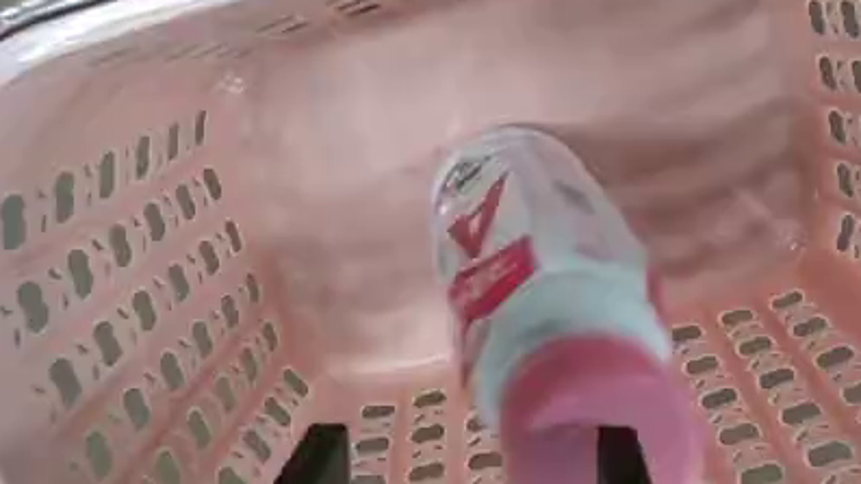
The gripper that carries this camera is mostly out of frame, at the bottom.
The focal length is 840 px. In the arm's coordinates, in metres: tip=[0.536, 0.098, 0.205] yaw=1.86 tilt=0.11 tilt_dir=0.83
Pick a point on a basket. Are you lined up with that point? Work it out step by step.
Basket: pixel (855, 29)
Spot straight below the gripper: (475, 461)
Gap right in the picture ~ 0.134 m
Gap up in the picture ~ 0.074 m
Picture right, in the arm's axes = (cos(yaw), sin(yaw)) = (cos(1.86), sin(1.86)) = (-0.285, 0.958)
Picture up, in the arm's axes = (-sin(yaw), cos(yaw)) = (-0.958, -0.285)
Move = gap right * picture right + gap up * picture up = 0.134 * (-0.285, 0.958) + 0.074 * (-0.958, -0.285) = (-0.109, 0.107) m
New position = tip + move = (0.536, 0.098) + (-0.109, 0.107) = (0.427, 0.205) m
Length of the move = sqrt((-0.109)**2 + 0.107**2) = 0.153 m
Lined up (within 0.02 m)? 0.153 >= 0.02, so no
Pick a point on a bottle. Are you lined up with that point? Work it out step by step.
Bottle: pixel (562, 337)
Spot straight below the gripper: (475, 461)
Gap right in the picture ~ 0.018 m
Gap up in the picture ~ 0.020 m
Picture right, in the arm's axes = (cos(yaw), sin(yaw)) = (cos(1.86), sin(1.86)) = (-0.285, 0.958)
Picture up, in the arm's axes = (-sin(yaw), cos(yaw)) = (-0.958, -0.285)
Move = gap right * picture right + gap up * picture up = 0.018 * (-0.285, 0.958) + 0.020 * (-0.958, -0.285) = (-0.024, 0.012) m
New position = tip + move = (0.536, 0.098) + (-0.024, 0.012) = (0.512, 0.110) m
Length of the move = sqrt((-0.024)**2 + 0.012**2) = 0.027 m
Lined up (within 0.02 m)? 0.027 >= 0.02, so no
